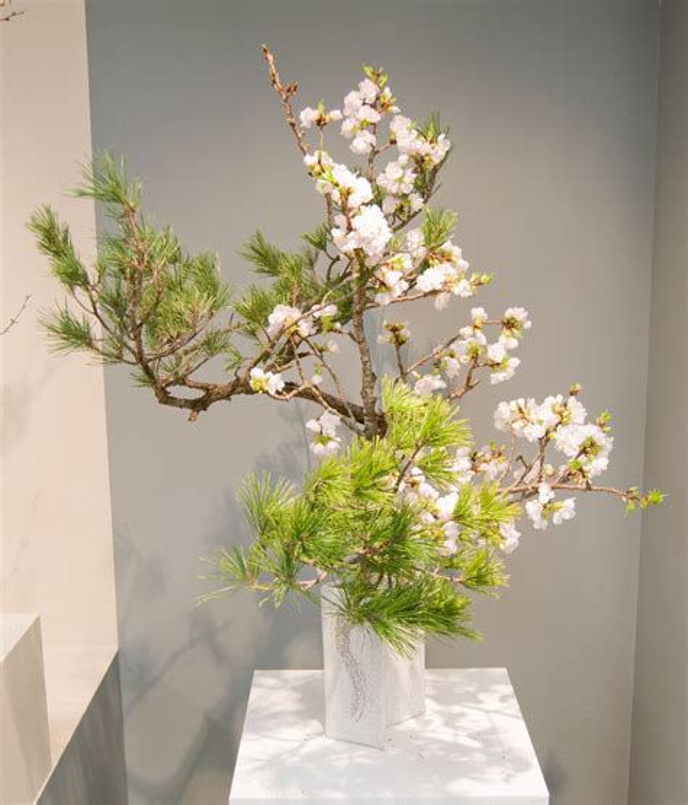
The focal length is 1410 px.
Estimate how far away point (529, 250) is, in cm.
286.8
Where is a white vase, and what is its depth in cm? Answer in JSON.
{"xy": [366, 679], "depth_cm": 242.2}
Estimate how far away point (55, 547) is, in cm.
298.6
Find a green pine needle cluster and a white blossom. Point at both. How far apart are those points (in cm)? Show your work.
Green pine needle cluster: at (376, 530), depth ~ 216.1 cm
White blossom: at (363, 232), depth ~ 207.6 cm
Offset in the image plane ~ 44.5 cm
Depth offset = 216.1 - 207.6 = 8.5 cm
Total distance = sqrt(offset in the image plane**2 + depth offset**2) = sqrt(44.5**2 + 8.5**2) = 45.3 cm
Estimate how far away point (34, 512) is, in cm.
296.9
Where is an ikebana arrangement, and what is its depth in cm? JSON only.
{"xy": [401, 425], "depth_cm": 211.0}
